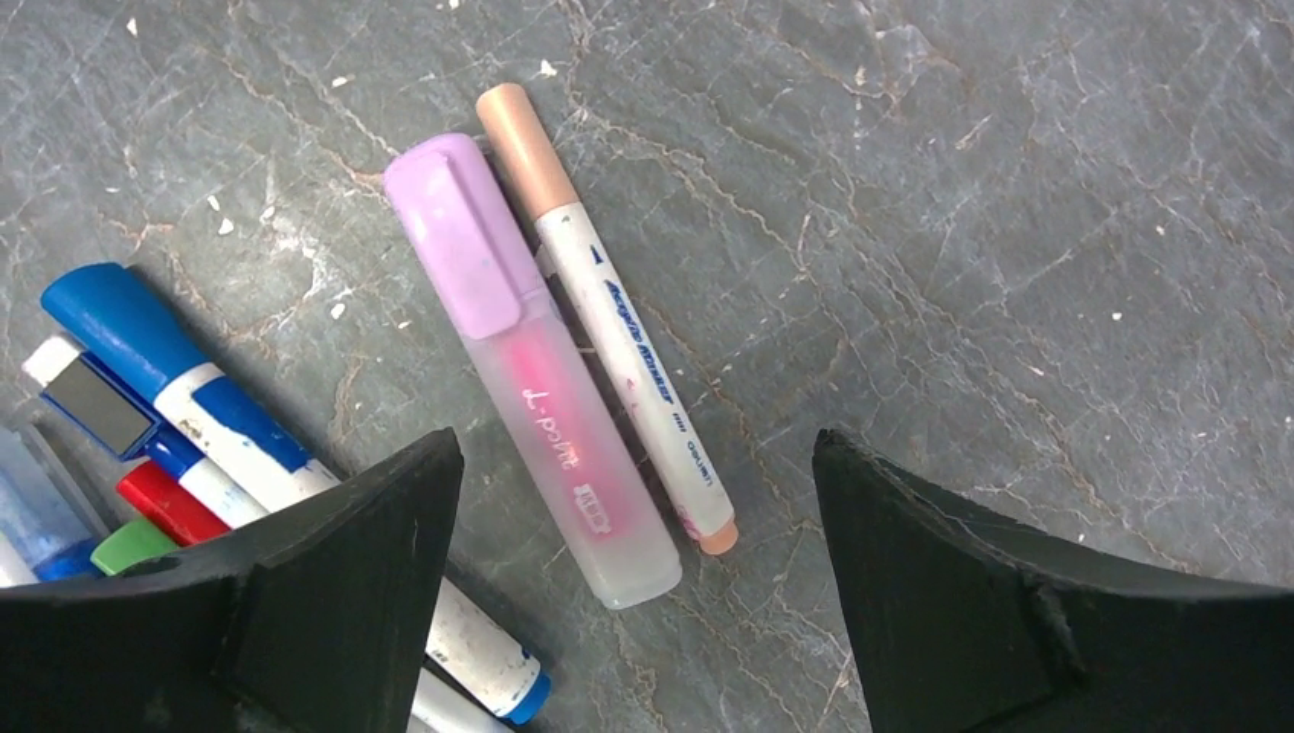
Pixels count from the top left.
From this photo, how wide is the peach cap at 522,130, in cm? That'd be about 1.2 centimeters.
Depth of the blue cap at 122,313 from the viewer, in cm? 14.1 centimeters, roughly.
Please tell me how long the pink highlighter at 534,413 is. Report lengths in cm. It's about 11.8 centimeters long.
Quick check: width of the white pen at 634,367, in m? Just about 0.012 meters.
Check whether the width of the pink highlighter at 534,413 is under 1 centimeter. no
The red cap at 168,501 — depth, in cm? Depth: 14.8 centimeters.
